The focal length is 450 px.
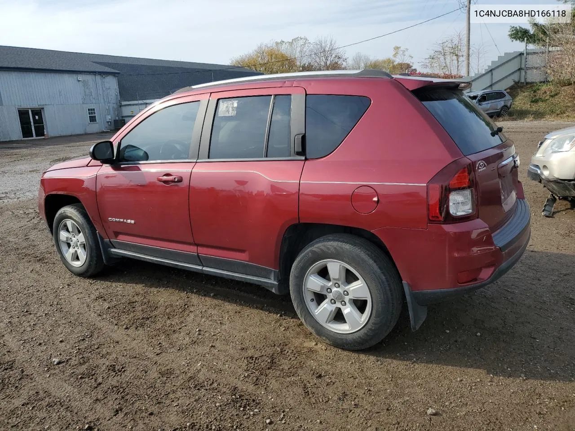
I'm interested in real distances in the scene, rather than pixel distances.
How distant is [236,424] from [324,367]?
78 centimetres

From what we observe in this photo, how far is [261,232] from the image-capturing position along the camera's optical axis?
3459 millimetres

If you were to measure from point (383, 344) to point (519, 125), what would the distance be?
65.8 feet

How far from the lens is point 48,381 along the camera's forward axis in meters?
3.11

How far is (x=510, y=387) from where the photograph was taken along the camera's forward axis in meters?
2.82

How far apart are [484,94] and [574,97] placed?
4738 millimetres

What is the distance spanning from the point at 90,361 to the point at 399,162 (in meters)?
2.64

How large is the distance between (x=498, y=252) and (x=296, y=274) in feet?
4.58

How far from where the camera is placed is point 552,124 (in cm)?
1969

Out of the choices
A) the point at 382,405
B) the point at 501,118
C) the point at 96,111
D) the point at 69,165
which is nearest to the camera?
the point at 382,405

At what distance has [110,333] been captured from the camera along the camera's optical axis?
147 inches

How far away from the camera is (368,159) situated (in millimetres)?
3008

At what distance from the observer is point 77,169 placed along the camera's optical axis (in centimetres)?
478

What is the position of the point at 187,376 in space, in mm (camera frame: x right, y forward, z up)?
(-690, 3094, -1104)

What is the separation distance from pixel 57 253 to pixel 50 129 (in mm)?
31995

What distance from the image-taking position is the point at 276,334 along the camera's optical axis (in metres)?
3.61

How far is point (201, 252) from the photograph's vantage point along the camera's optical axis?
3920mm

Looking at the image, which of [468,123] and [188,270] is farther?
[188,270]

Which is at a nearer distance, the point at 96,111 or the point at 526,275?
the point at 526,275

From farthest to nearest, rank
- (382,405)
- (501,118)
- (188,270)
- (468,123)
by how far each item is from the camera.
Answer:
(501,118) → (188,270) → (468,123) → (382,405)

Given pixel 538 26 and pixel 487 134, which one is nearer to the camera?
pixel 487 134

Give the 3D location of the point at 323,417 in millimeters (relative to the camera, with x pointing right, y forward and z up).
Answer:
(210, 2643, -1185)

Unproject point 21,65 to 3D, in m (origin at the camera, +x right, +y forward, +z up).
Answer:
(-18.73, 31.73, 10.56)
